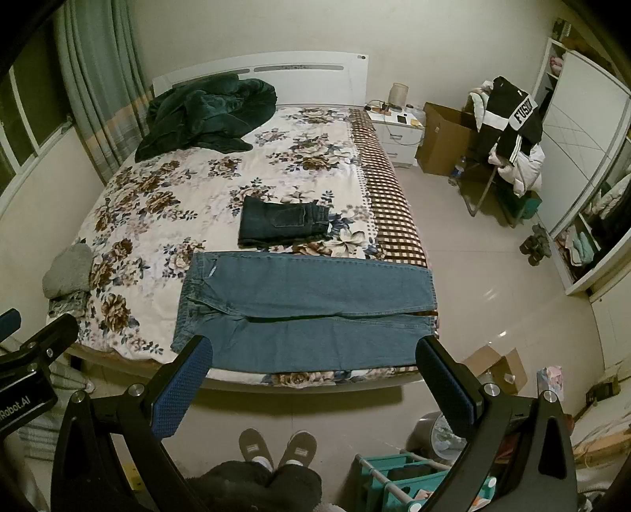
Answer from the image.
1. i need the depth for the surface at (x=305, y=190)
It's 33.7 in away.
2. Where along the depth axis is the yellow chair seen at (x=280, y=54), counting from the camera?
I don't see a yellow chair.
